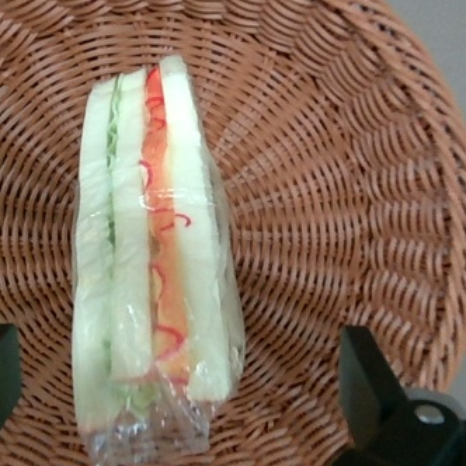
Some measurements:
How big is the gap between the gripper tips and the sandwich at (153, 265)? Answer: About 2.8 centimeters
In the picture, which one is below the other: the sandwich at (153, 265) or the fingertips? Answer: The fingertips
